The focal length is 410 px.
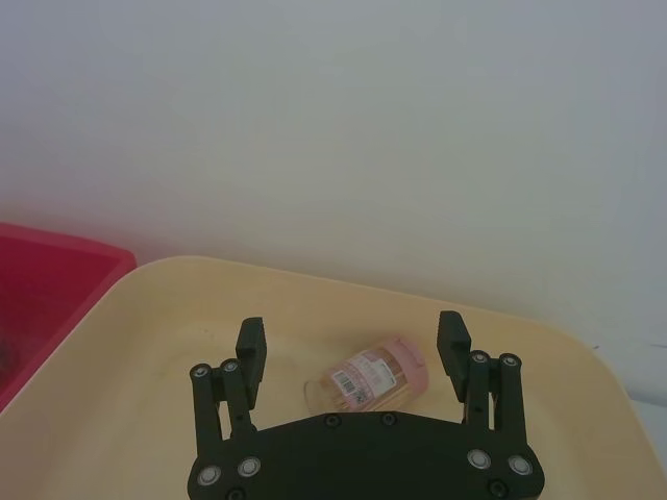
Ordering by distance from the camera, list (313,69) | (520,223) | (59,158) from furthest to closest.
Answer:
(59,158), (520,223), (313,69)

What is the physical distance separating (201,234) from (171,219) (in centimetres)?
2.9

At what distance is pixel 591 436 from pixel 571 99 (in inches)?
8.84

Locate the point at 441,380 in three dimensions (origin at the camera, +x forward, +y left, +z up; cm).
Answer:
(33.0, -8.5, -10.6)

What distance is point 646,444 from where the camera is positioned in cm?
23.9

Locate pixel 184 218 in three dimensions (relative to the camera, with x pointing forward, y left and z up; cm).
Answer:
(35.3, 13.0, 2.7)

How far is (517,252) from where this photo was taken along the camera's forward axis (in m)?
0.301

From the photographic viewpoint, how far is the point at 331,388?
287 millimetres

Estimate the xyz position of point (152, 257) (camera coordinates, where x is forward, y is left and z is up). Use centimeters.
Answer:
(38.0, 17.0, -0.7)

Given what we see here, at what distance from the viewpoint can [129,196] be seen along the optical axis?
0.350 metres

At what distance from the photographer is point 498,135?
0.255 meters

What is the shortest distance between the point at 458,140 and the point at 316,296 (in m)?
0.149

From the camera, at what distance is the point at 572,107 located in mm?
238

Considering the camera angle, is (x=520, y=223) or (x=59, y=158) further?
(x=59, y=158)

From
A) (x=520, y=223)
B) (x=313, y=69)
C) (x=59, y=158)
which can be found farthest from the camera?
(x=59, y=158)

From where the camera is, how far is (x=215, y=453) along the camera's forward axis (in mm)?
105

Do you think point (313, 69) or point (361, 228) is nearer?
point (313, 69)

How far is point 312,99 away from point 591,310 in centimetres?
26.6

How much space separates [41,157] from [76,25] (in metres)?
0.125

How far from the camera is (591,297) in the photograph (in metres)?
0.310

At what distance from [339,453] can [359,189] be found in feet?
0.716

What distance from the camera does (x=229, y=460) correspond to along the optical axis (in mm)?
102

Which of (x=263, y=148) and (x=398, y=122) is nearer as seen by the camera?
(x=398, y=122)
